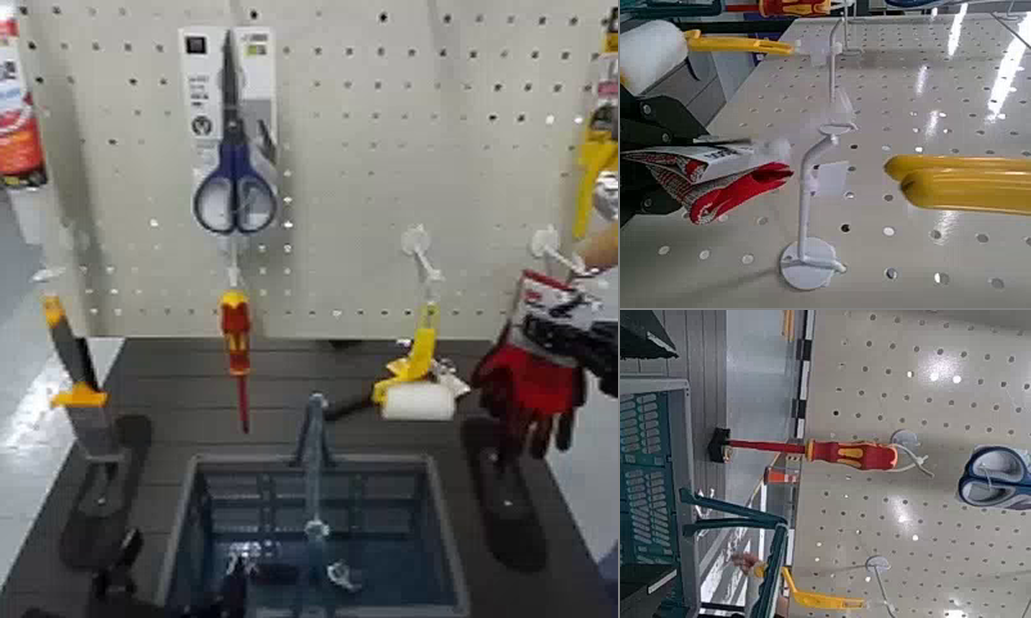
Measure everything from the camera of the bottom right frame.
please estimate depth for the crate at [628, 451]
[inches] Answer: Roughly 11.3 inches.
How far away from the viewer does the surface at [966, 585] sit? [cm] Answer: Roughly 45.9 centimetres.
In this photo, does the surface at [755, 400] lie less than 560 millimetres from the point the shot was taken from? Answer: No.
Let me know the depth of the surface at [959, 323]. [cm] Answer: Roughly 33.4 centimetres.
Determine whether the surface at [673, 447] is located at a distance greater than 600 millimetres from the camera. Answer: No.
